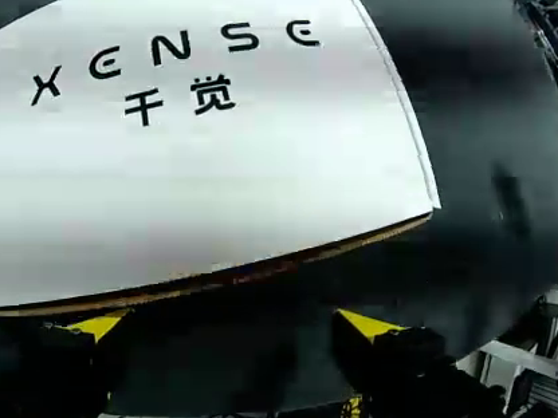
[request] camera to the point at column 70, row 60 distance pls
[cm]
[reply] 7.8 cm
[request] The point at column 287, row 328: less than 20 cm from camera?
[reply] yes
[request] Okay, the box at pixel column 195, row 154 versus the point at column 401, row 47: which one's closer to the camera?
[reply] the box at pixel column 195, row 154
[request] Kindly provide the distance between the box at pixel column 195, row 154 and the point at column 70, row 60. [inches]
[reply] 2.7 in
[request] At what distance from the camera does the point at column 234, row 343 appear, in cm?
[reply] 12.4 cm
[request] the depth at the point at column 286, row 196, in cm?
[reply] 9.3 cm
